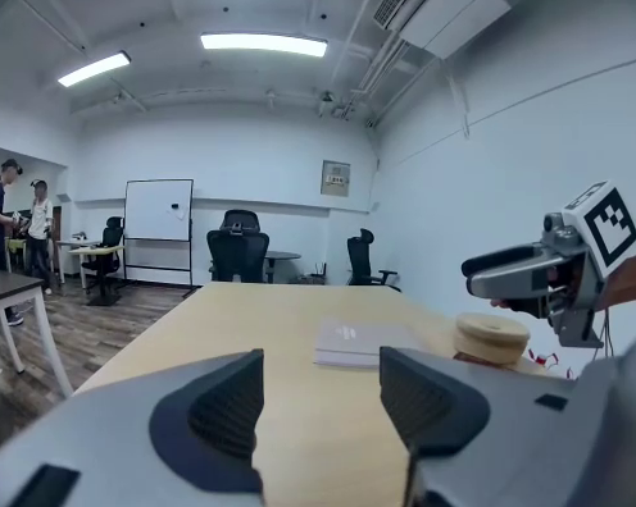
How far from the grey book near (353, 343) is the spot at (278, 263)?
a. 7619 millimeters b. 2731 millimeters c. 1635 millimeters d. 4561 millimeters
b

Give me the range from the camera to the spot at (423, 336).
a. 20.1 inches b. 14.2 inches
a

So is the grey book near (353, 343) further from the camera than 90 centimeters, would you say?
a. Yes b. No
b

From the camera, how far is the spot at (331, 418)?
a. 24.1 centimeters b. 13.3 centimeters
a

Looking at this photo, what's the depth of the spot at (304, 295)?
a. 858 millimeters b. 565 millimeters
a

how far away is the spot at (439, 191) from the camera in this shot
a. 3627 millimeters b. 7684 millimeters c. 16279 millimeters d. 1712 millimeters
d

